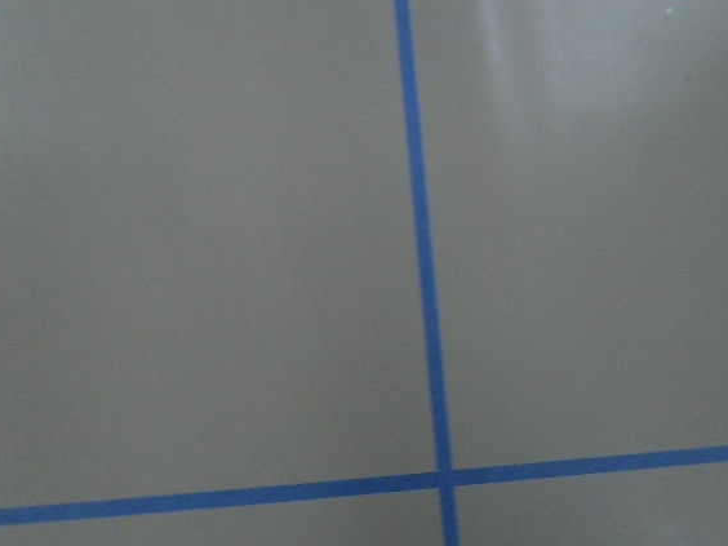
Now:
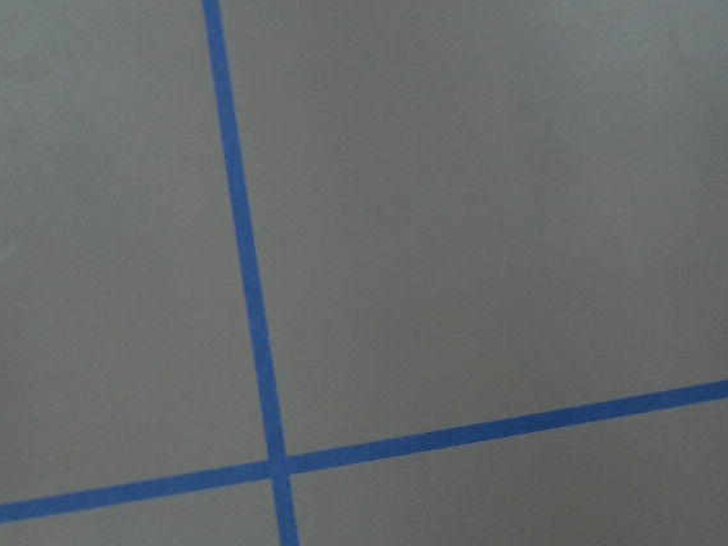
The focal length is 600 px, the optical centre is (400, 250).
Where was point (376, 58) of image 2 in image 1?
out of view
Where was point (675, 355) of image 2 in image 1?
[177, 459]
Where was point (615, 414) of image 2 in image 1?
[109, 508]
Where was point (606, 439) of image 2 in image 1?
[97, 530]
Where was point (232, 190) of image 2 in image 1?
out of view
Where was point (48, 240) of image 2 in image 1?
out of view
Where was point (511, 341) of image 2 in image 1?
[23, 431]
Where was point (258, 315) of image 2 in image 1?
out of view
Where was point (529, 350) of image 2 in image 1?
[39, 441]
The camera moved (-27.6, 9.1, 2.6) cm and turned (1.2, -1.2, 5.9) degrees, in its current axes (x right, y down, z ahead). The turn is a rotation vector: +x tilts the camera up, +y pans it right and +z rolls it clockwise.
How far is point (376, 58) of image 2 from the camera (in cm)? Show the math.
Same point in image 1: out of view, so can't triangulate
Estimated depth ≈ 36.3 cm
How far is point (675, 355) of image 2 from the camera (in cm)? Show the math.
Same point in image 1: (177, 459)
Lens distortion: small
With the camera's turn undone = (177, 459) rotated by (-1.2, 1.2, -5.9) degrees = (213, 493)
Parallax in x = 213 - 675 = -462 px
Pixels from centre = 213 - 400 = -187 px
Depth = (focal length * move right - pixels from centre * move ahead) / parallax = (600 * (-27.6) - (-187) * 2.6) / (-462) = (-16560 - (-486.2)) / (-462) = -16073.8 / (-462) = 34.8 cm
